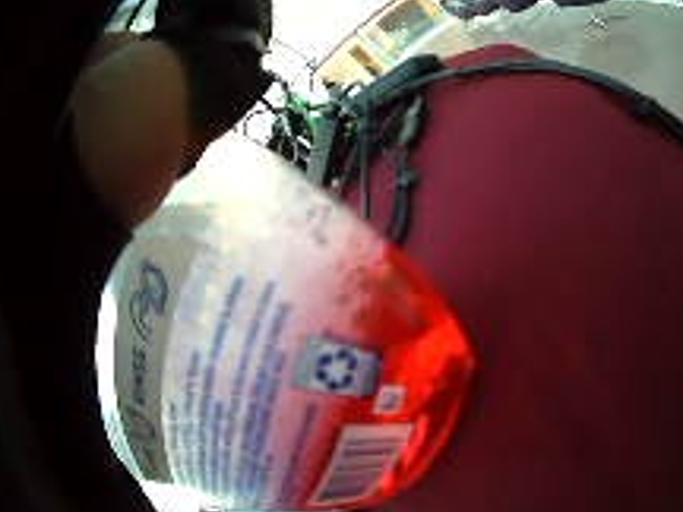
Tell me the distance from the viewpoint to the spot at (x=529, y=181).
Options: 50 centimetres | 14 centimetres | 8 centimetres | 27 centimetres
8 centimetres
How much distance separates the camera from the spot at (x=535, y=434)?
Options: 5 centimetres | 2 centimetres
5 centimetres
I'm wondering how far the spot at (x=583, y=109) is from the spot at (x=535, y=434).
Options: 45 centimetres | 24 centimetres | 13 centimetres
13 centimetres
